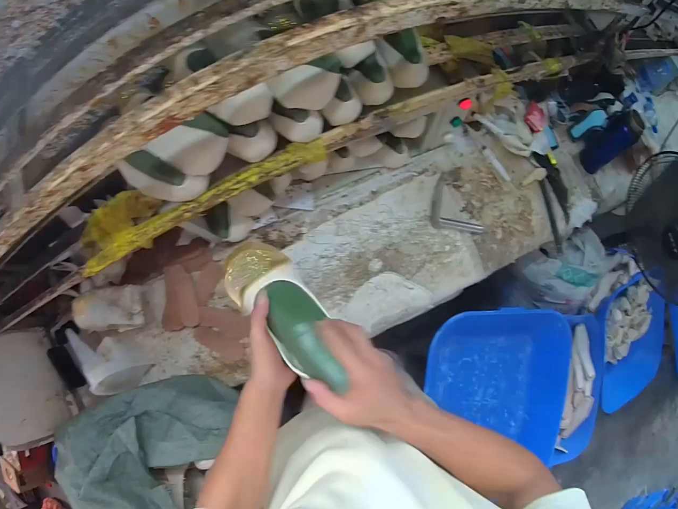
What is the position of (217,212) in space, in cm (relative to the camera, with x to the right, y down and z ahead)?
(-26.1, -9.5, 67.6)

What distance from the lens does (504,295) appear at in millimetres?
1285

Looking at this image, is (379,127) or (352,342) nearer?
(352,342)

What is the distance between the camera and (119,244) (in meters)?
0.483

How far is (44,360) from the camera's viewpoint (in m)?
0.631

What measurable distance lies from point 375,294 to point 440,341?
285 millimetres

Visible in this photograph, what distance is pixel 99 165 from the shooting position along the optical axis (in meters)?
0.254

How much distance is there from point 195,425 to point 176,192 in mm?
478

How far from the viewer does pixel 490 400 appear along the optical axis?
0.914 metres

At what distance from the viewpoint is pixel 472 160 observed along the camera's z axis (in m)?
0.800

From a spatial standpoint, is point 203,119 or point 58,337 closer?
point 203,119

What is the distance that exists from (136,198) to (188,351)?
1.407ft

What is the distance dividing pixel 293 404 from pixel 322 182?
0.498m

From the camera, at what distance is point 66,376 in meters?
0.725

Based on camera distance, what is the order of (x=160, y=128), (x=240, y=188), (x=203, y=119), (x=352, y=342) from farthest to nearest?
(x=240, y=188) → (x=203, y=119) → (x=352, y=342) → (x=160, y=128)

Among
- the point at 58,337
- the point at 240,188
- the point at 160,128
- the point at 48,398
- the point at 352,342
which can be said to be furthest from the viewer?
the point at 58,337

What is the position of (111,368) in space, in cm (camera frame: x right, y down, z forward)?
(-49.9, 25.8, 57.4)

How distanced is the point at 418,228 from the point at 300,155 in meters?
0.372

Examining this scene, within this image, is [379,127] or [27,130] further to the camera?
[379,127]

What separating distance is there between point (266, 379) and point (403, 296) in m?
0.422

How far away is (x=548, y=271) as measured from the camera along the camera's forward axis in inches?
35.29

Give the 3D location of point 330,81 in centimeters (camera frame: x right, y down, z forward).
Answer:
(0.0, -22.8, 39.3)

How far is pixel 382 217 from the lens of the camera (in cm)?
77.8
